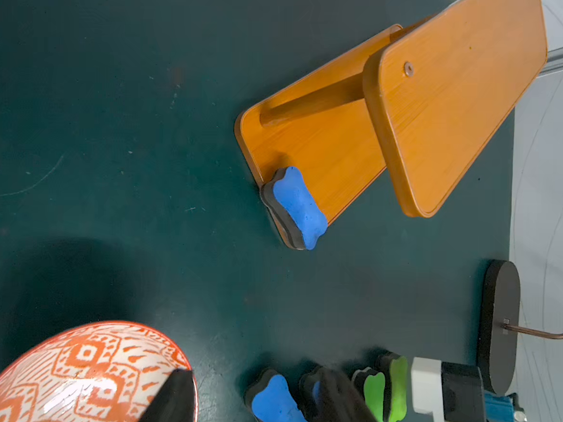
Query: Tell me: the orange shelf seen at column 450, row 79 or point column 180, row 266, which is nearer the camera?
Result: The orange shelf seen at column 450, row 79.
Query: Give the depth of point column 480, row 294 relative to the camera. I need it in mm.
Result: Roughly 588 millimetres.
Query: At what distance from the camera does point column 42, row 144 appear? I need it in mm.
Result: Roughly 188 millimetres from the viewpoint.
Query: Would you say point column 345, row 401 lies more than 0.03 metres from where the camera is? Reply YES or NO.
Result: YES
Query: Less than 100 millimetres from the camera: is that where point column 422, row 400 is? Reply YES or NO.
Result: NO
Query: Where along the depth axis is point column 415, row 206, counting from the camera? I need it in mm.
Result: Maybe 185 millimetres.
